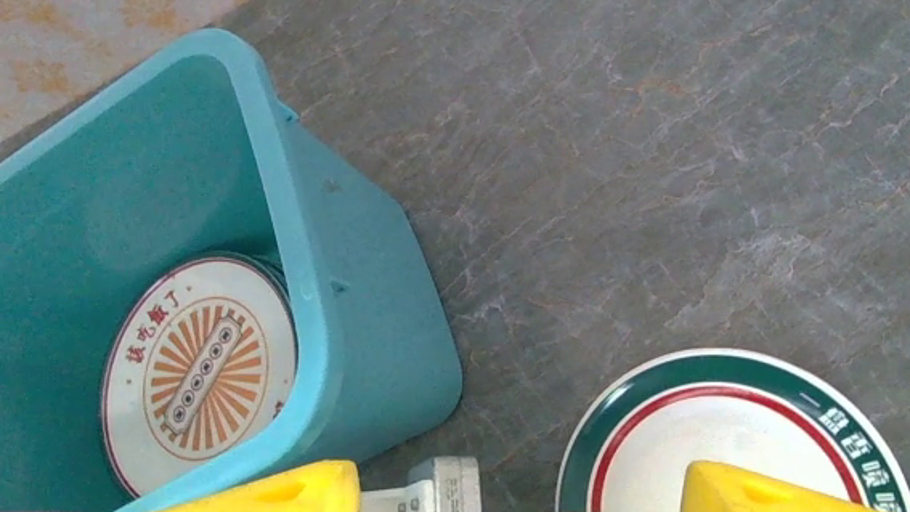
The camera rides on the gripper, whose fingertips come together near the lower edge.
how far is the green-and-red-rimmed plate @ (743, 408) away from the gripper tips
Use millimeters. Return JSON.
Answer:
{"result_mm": 285}
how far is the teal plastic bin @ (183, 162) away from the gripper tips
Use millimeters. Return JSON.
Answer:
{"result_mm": 364}
